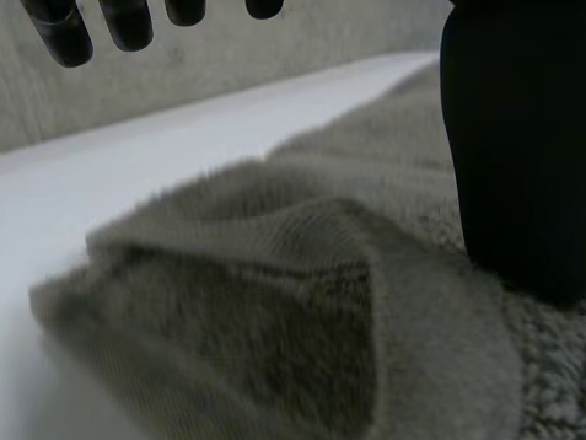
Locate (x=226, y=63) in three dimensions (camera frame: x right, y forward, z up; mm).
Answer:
(-103, 736, 243)

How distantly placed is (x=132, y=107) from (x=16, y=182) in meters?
0.245

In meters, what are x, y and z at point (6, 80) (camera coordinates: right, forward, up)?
(-0.347, 0.566, 0.169)

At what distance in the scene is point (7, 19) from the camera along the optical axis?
55.1cm

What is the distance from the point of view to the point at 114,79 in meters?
0.642

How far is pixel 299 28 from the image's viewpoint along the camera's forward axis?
800 millimetres

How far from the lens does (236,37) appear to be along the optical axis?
0.735 m

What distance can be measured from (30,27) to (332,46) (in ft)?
1.605

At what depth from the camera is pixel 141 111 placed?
67.3 centimetres

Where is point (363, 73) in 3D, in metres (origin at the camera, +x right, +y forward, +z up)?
(0.113, 0.776, 0.239)

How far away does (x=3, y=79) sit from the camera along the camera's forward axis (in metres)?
0.564

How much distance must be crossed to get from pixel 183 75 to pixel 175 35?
0.058 metres

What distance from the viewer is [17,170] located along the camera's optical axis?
1.632ft

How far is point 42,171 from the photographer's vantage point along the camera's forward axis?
18.95 inches

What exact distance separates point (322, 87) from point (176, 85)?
0.215 meters

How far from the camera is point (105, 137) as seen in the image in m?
0.593
